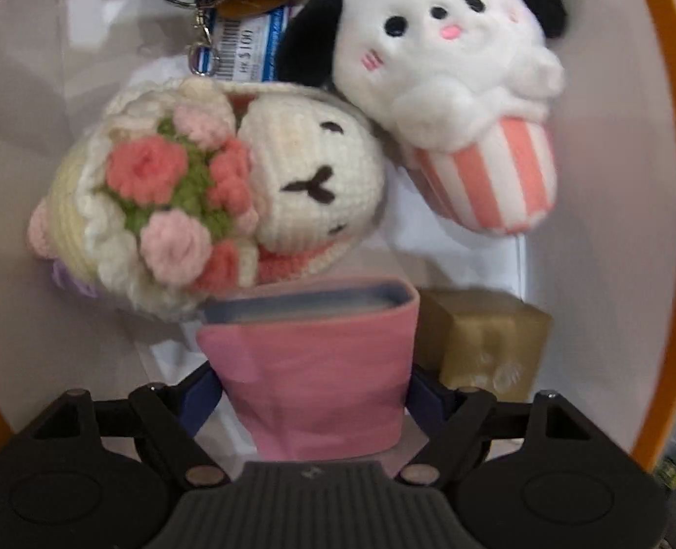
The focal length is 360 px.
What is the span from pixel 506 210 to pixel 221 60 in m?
0.13

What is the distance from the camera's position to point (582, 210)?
104mm

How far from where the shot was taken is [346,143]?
111mm

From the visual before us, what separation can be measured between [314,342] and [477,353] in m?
0.08

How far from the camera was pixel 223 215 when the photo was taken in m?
0.10

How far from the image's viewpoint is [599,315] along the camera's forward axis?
106 mm

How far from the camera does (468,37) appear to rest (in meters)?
0.09

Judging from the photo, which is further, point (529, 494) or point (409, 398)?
point (409, 398)

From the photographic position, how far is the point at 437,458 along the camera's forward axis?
0.206 feet

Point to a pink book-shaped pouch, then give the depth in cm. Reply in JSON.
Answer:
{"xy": [315, 369], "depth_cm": 10.3}

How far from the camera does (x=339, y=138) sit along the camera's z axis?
4.34 inches

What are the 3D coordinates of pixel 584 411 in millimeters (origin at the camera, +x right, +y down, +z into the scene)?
(104, 56, 120)

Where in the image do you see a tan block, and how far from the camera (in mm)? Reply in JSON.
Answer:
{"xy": [486, 340], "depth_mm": 145}

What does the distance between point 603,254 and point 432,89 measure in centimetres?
7.7

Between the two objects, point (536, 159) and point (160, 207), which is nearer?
point (160, 207)

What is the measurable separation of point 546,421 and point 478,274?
0.400 feet

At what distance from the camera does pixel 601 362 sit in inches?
4.22

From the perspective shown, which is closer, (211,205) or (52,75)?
(211,205)

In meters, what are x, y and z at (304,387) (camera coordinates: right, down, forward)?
(-0.010, 0.034, 0.106)
